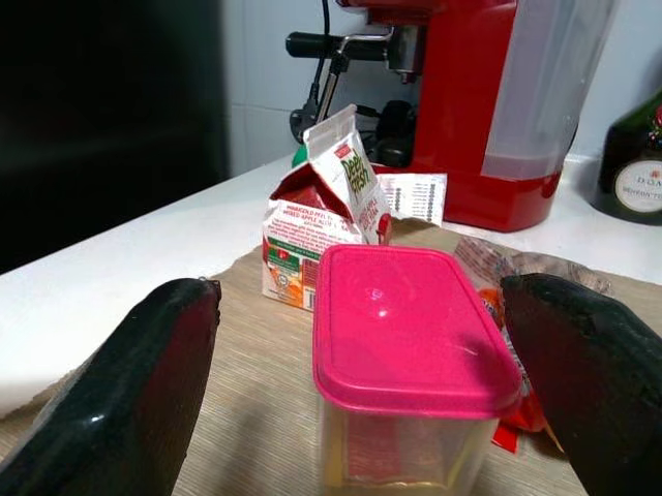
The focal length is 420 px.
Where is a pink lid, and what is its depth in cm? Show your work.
Pixel: (408, 343)
Opposite edges: (315, 326), (501, 336)
Apparent size = √((501 − 315)² + (336 − 326)²) = 186 px
True size ≈ 6.2 cm
Distance = focal length × true size / apparent size = 420 × 6.2 / 186 = 14.0 cm
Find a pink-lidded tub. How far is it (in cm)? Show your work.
Pixel: (417, 374)
Opposite edges: (313, 370), (517, 370)
Apparent size = 517 − 313 = 204 px
True size ≈ 6.1 cm
Distance = focal length × true size / apparent size = 420 × 6.1 / 204 = 12.6 cm
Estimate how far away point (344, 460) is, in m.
0.138
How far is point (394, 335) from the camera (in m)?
0.138
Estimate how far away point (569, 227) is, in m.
0.419
